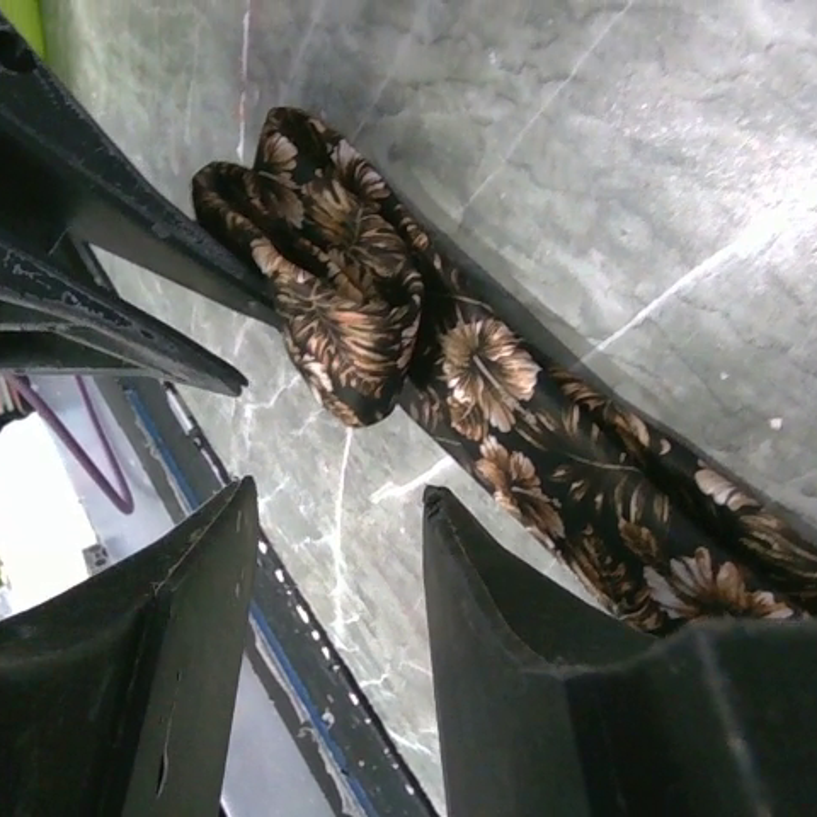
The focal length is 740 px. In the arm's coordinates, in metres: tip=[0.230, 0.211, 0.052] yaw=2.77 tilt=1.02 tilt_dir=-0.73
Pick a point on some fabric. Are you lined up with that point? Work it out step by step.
Fabric: pixel (679, 552)
Where the gripper would land if lowered vertically: (465, 445)
Error right in the image ≈ 0.055 m
Error up in the image ≈ 0.012 m (measured parallel to the ground, though from here the point appears below the landing spot)
Image right, in the arm's axes = (cos(yaw), sin(yaw)) = (cos(2.77), sin(2.77)) = (-0.932, 0.363)
Image up, in the arm's axes = (-sin(yaw), cos(yaw)) = (-0.363, -0.932)
Move = error right × image right + error up × image up = 0.055 × (-0.932, 0.363) + 0.012 × (-0.363, -0.932) = (-0.056, 0.009) m
Target = tip + move = (0.230, 0.211) + (-0.056, 0.009) = (0.174, 0.220) m
Length of the move = √((-0.056)² + 0.009²) = 0.057 m
Lined up (within 0.02 m)? 0.057 ≥ 0.02, so no
